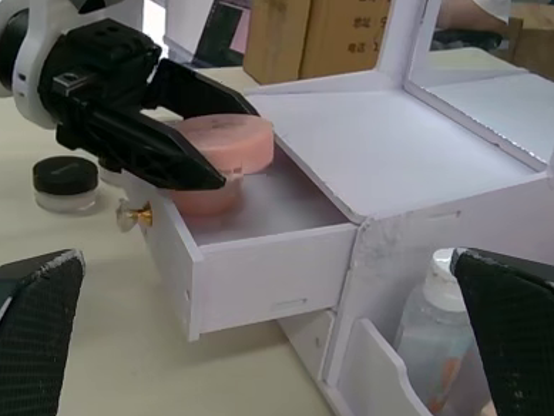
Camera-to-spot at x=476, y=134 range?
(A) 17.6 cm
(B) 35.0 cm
(B) 35.0 cm
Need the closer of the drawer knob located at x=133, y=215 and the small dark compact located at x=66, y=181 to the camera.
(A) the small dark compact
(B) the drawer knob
(B) the drawer knob
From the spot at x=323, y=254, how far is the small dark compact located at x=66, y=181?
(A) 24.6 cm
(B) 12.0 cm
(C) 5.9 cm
(A) 24.6 cm
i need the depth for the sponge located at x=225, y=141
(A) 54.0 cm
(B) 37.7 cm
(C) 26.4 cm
(C) 26.4 cm
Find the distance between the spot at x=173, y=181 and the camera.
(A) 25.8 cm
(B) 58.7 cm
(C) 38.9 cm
(A) 25.8 cm
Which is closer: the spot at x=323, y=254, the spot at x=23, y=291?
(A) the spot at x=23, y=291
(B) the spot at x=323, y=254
(A) the spot at x=23, y=291
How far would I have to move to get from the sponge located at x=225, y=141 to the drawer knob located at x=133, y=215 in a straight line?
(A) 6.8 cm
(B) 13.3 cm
(A) 6.8 cm
